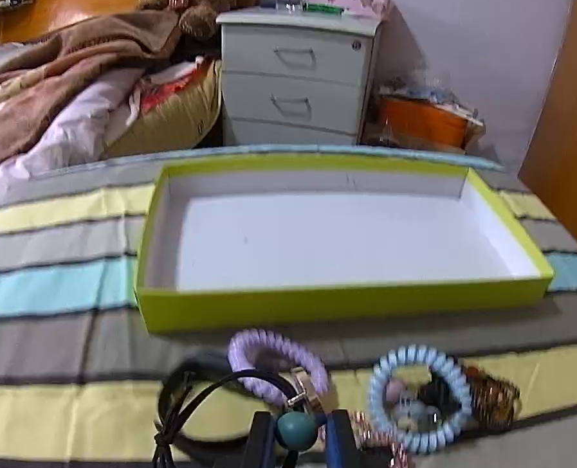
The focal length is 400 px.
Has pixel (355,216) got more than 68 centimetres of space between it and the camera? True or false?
false
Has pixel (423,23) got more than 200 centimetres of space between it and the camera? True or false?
false
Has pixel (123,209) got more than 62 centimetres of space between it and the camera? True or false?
false
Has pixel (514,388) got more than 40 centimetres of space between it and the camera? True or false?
false
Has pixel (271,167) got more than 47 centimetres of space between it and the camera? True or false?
false
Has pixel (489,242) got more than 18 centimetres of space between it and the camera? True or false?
true
